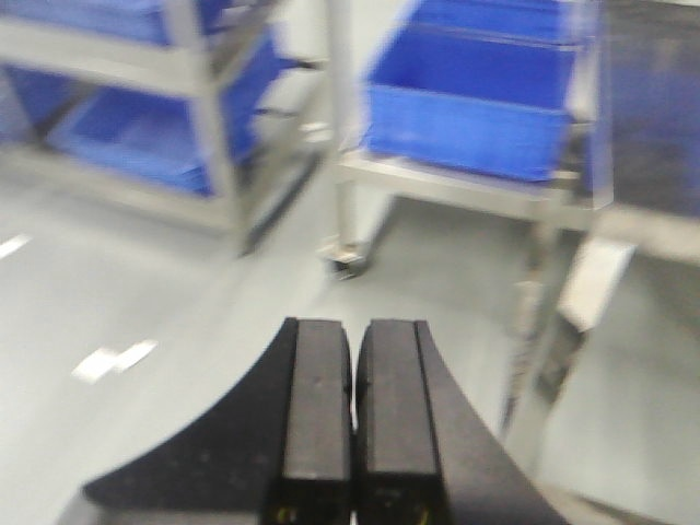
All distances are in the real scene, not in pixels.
<question>How far is it from the spot at column 424, row 229 over to the spot at column 444, row 418?</question>
<answer>Approximately 147.2 cm.</answer>
<question>Judge whether the spot at column 397, row 480 lies more than 3 cm away from the camera.</question>
<answer>yes</answer>
<question>Camera distance of the spot at column 632, row 435?</question>
<answer>About 108.9 cm.</answer>
<question>I want to know how far the spot at column 375, row 207 is from the spot at column 515, row 111.</question>
<answer>About 69.1 cm, straight-line.</answer>
<question>Give the depth of the spot at column 424, row 229 relative to the camera.</question>
<answer>Its depth is about 154.0 cm.</answer>
<question>The spot at column 444, row 418 is how far from the camera?</question>
<answer>8.8 cm or so.</answer>
<question>Find the depth of the spot at column 139, row 372.</question>
<answer>The spot at column 139, row 372 sits about 121.2 cm away.</answer>
<question>How far away from the viewer does the spot at column 375, row 207 sit?</question>
<answer>That's 162.4 cm.</answer>
